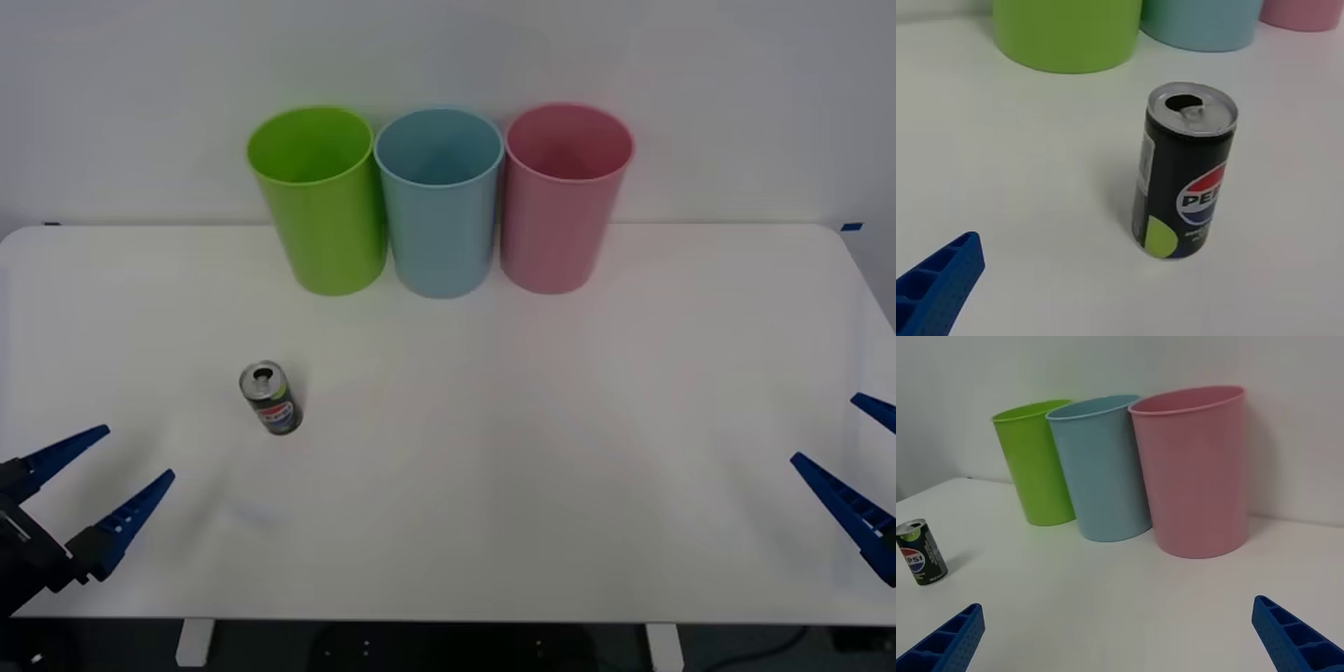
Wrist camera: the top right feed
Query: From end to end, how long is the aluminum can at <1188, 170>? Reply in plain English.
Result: Tip to tip, the aluminum can at <1188, 170> measures about 0.112 m.
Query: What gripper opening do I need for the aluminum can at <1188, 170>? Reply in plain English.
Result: The aluminum can at <1188, 170> measures 0.050 m across.
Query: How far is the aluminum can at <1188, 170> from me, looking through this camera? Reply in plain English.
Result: The scene depth at the aluminum can at <1188, 170> is 0.273 m.
